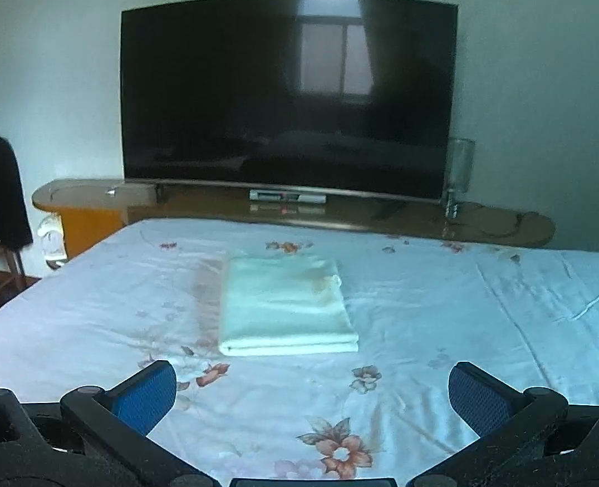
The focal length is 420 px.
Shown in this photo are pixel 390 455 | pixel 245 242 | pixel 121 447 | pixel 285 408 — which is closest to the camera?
pixel 121 447

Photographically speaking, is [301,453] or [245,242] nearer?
[301,453]

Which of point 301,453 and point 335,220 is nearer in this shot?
point 301,453

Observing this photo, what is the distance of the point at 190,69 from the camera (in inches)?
53.51

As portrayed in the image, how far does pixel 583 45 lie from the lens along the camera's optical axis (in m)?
1.286

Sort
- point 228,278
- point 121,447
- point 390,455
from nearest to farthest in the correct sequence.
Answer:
point 121,447 < point 390,455 < point 228,278

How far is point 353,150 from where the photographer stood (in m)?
1.376

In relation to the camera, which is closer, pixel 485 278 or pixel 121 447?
pixel 121 447

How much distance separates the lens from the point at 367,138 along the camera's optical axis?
4.441 feet

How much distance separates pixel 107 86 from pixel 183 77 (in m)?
0.573

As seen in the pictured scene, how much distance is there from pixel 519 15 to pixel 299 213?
1189mm

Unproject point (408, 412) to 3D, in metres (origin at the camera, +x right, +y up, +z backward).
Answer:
(0.119, -0.185, -0.423)

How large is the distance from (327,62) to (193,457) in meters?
1.244

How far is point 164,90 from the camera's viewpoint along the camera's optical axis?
139.8cm

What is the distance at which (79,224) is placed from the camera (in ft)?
4.814

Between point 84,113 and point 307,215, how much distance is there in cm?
122.5

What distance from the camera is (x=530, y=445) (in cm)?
6.7

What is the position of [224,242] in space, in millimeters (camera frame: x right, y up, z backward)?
(-155, 2, -853)

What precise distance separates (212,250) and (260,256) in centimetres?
10.3

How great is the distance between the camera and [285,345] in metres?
0.539

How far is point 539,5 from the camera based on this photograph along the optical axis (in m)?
1.272

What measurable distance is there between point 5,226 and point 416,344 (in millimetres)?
2205

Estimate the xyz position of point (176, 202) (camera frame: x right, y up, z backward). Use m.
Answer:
(-0.450, 0.154, -1.488)
